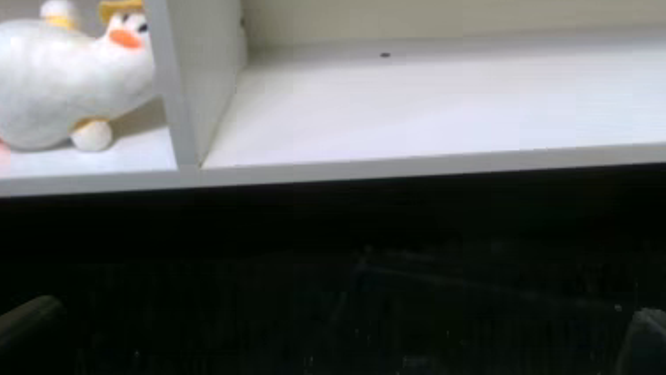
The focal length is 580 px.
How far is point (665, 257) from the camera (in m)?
0.351
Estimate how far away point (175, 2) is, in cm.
29.6
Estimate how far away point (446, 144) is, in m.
0.327
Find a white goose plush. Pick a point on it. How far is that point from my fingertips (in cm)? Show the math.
Where the fingertips would meet: pixel (348, 312), depth ~ 9.9 cm
White goose plush: pixel (57, 82), depth ~ 31.8 cm
Forward = object depth - fingertip depth = 31.8 - 9.9 = 21.9 cm
Right of the fingertips ~ -16.0 cm
Down from the fingertips ~ -5.9 cm
Total distance = sqrt(forward**2 + right**2 + down**2) = sqrt(21.9**2 + (-16.0)**2 + (-5.9)**2) = 27.8 cm
